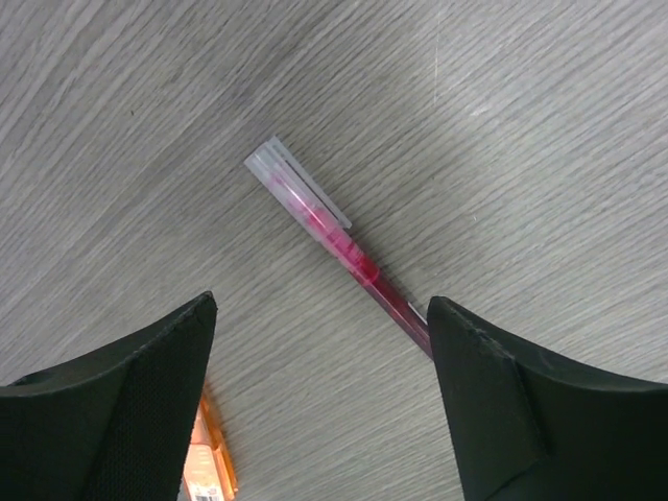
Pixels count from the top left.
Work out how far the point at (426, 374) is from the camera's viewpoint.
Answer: 185 mm
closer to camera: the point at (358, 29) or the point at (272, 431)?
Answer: the point at (358, 29)
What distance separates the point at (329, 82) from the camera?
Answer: 139 mm
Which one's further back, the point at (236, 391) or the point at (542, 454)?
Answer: the point at (236, 391)
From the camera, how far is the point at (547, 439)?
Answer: 72 mm
